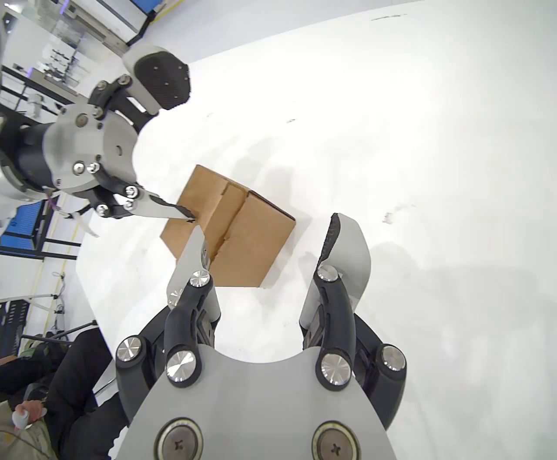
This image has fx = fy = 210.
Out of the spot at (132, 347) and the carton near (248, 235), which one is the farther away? That would be the carton near (248, 235).
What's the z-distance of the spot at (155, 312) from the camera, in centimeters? It's 30.7 centimeters away.
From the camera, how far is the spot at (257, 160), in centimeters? 26.4 centimeters, roughly.
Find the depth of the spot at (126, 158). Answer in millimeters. About 178 millimeters from the camera.
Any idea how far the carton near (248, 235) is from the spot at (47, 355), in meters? Looks like 1.956 meters.
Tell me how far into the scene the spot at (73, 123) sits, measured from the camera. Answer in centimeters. The spot at (73, 123) sits about 15.3 centimeters away.
